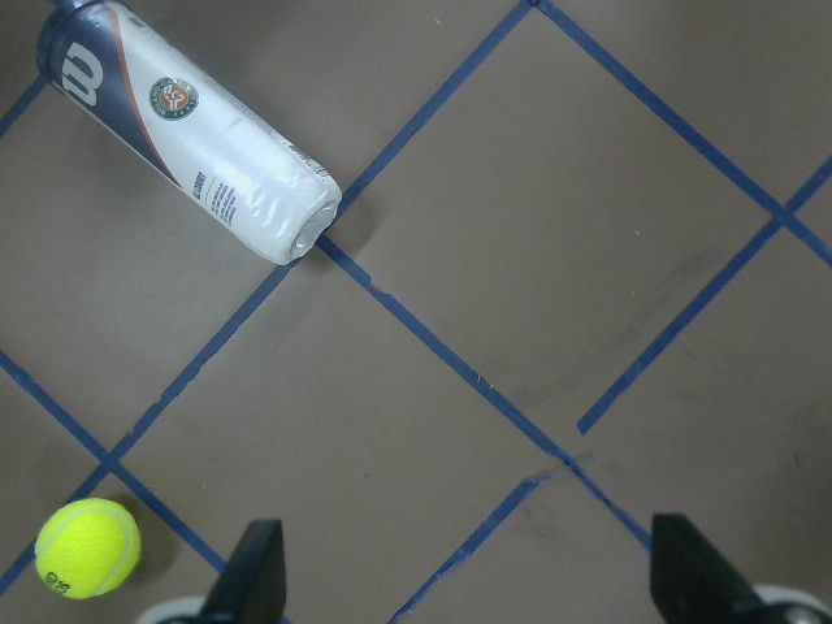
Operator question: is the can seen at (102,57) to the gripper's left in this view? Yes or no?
Yes.
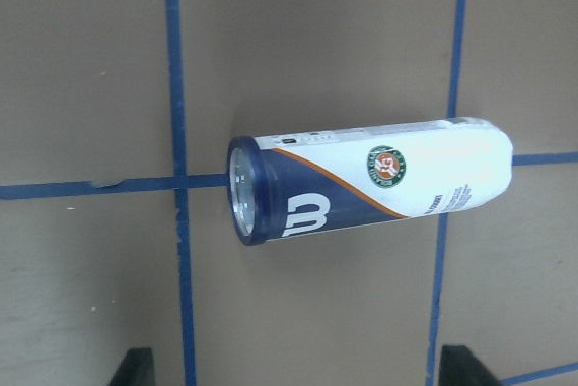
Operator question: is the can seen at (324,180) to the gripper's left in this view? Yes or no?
No.
